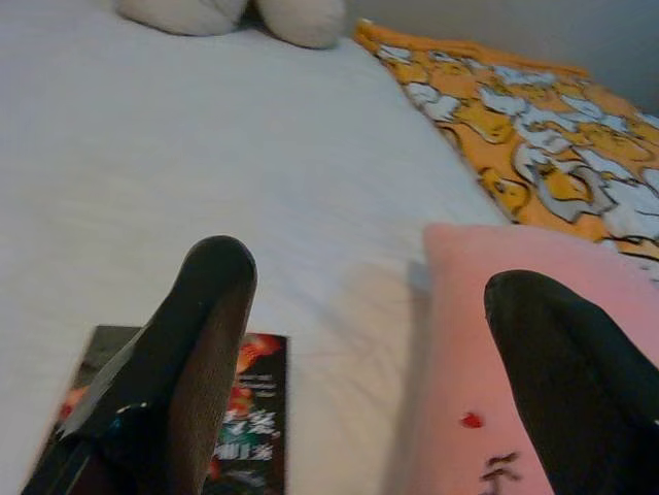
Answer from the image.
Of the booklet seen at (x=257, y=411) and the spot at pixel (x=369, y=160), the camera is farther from the spot at pixel (x=369, y=160).
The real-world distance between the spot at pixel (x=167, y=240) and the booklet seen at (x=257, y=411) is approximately 0.20 m.
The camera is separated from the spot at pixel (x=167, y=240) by 0.41 m.
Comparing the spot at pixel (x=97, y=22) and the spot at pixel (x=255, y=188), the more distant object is the spot at pixel (x=97, y=22).
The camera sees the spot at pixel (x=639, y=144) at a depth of 0.88 m.
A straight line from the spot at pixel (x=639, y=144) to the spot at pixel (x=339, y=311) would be 0.85 m long.
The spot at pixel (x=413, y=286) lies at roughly 0.43 m from the camera.
